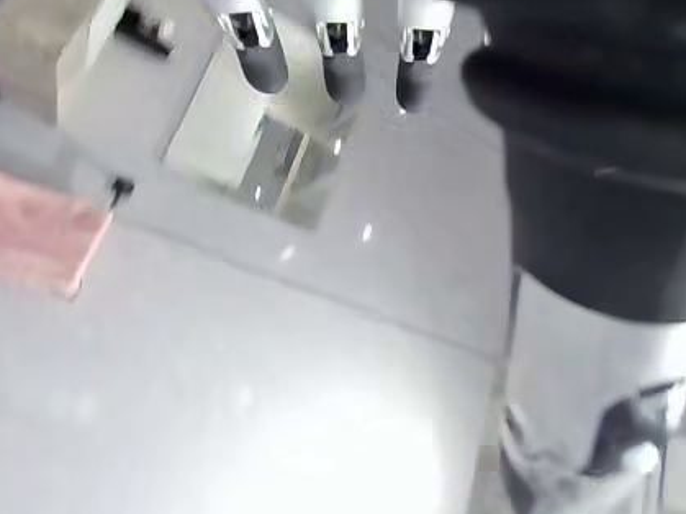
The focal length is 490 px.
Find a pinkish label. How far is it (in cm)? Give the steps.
Location: (12, 249)
Endpoints: (3, 282), (34, 186)
Size in pixels = sqrt((34 - 3)^2 + (282 - 186)^2) = 101 px
Physical size ≈ 24.0 cm
Depth = focal length * physical size / size in pixels = 490 * 24.0 / 101 = 116.4 cm
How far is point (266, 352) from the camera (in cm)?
148.7
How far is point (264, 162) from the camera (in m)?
1.569
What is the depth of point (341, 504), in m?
1.538
